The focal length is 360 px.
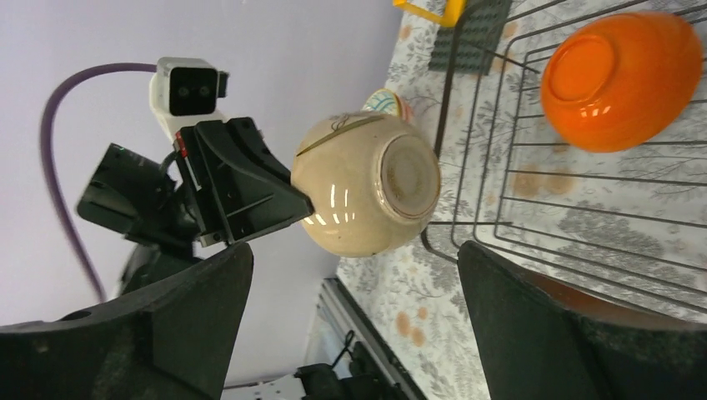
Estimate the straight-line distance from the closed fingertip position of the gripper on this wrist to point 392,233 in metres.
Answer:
0.099

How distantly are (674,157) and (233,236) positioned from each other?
0.360 m

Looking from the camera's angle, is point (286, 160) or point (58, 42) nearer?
point (58, 42)

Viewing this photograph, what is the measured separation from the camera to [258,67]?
0.646 m

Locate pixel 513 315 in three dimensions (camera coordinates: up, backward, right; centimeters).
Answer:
(-3.0, -9.7, 4.3)

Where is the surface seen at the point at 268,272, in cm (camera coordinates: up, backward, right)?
(-15.4, -80.7, -19.7)

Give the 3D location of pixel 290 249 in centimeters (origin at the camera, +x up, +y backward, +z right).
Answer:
(-10.2, -81.1, -14.9)

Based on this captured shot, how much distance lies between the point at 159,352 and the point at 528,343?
0.286 ft

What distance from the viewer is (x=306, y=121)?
2.351 ft

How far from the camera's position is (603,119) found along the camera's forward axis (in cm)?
28.2

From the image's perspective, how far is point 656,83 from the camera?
0.840 ft

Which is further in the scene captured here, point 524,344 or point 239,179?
point 239,179

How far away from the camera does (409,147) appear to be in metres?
0.245

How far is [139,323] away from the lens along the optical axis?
0.073 m

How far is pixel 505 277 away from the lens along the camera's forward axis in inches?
4.01

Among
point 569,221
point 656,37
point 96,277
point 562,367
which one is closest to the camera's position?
point 562,367

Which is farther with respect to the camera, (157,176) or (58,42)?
(58,42)

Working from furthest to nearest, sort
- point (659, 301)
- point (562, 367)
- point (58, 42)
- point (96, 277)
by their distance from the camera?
point (96, 277), point (58, 42), point (659, 301), point (562, 367)

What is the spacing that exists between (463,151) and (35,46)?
2.061 feet

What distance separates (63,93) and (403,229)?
1.947 feet

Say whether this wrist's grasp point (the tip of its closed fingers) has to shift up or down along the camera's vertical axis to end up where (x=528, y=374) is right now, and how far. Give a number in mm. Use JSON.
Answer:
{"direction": "down", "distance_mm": 24}

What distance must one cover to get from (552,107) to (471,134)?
177mm

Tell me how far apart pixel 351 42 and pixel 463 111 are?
31.1 cm

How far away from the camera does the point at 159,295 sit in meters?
0.088

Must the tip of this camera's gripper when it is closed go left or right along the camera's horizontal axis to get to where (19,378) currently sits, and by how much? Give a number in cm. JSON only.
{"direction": "left", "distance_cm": 4.7}

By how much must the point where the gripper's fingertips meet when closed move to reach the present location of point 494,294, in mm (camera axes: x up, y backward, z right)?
(-10, 39, 43)

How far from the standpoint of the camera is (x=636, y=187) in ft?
1.022
